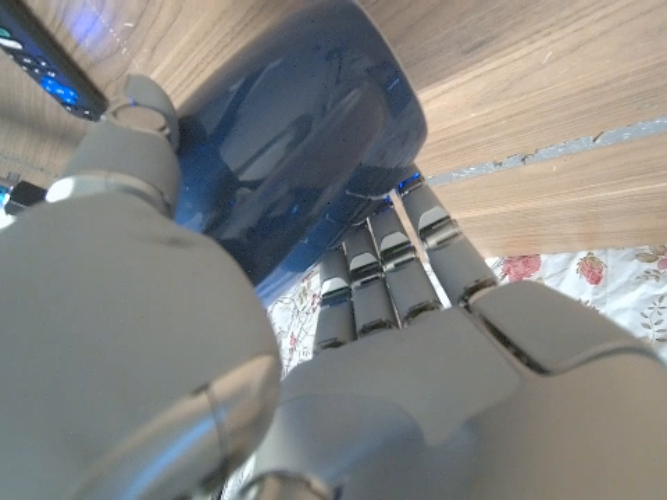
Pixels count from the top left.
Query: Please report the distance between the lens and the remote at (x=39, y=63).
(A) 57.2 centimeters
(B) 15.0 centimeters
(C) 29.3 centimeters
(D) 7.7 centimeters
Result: (C)
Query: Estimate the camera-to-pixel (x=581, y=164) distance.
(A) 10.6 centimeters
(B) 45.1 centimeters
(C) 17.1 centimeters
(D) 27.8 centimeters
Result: (D)
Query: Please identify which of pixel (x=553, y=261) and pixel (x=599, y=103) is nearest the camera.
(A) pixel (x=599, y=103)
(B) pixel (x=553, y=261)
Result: (A)
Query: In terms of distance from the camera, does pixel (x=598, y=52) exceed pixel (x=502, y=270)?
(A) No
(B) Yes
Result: (A)
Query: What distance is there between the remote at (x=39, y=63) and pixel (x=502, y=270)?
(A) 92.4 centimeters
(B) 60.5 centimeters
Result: (B)
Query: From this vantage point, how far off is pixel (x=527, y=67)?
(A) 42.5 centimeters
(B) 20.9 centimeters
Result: (B)
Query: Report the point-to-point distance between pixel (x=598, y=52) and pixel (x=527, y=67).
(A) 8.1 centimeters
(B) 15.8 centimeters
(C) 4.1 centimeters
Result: (C)
